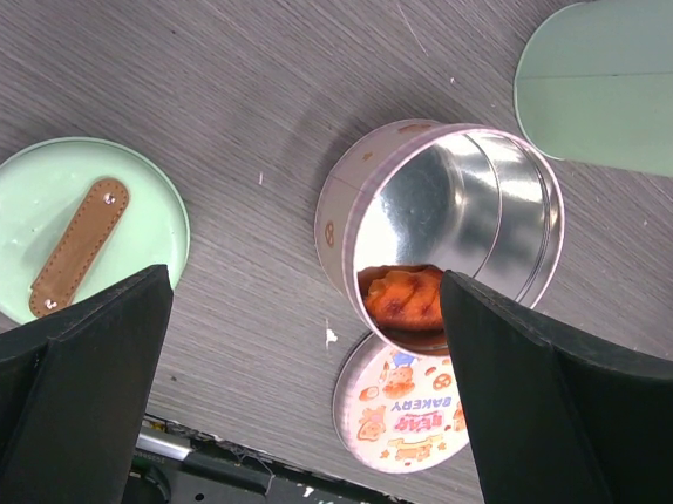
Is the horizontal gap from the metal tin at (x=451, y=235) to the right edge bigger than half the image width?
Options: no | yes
no
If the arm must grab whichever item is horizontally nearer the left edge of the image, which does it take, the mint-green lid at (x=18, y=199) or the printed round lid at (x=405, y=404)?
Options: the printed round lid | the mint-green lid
the mint-green lid
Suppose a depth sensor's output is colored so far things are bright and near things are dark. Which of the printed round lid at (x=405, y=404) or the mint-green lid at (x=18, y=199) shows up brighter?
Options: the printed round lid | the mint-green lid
the printed round lid
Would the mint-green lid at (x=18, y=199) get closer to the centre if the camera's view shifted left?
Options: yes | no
yes
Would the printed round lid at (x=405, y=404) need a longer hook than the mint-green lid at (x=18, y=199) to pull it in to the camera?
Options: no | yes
yes
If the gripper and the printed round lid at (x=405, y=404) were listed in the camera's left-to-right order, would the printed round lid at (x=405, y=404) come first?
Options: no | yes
no
